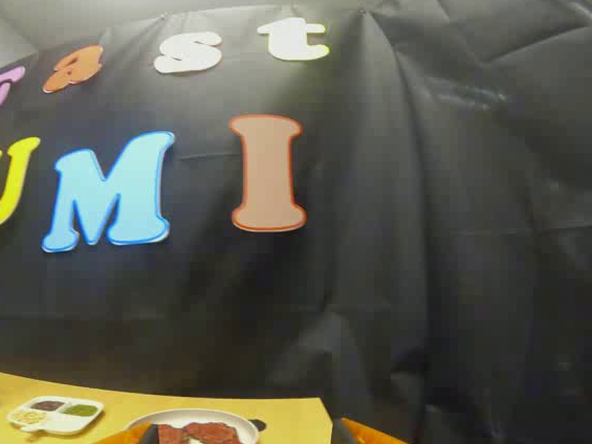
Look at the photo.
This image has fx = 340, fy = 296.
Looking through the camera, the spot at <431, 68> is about 25.3 inches away.
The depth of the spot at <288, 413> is 15.5 inches.
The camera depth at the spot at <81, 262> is 24.0 inches.
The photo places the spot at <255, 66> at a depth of 29.7 inches.
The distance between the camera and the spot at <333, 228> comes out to 26.0 inches.
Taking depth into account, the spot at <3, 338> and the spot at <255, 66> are 37.8 inches apart.
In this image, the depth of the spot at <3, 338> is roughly 21.4 inches.
